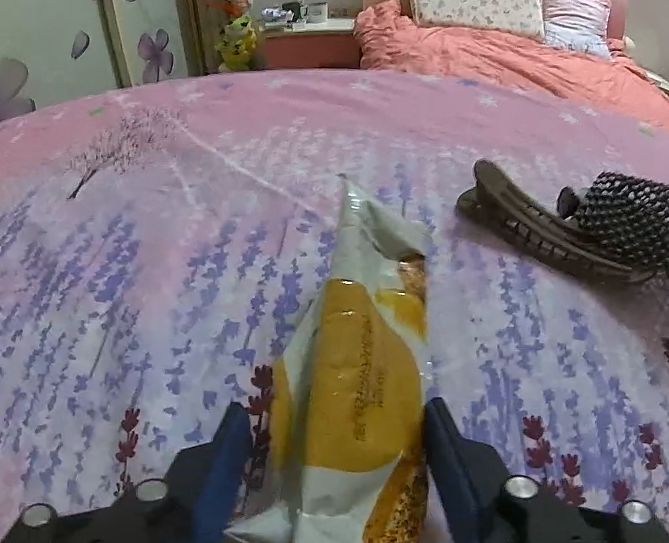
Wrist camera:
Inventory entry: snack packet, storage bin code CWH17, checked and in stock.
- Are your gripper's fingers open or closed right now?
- Open, fingers apart
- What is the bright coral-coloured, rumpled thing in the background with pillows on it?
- A bed
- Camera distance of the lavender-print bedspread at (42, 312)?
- ~159 millimeters
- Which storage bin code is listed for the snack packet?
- CWH17
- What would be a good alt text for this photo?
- A robot gripper reaches around a white and yellow packet on a lavender-print cloth in a bedroom.
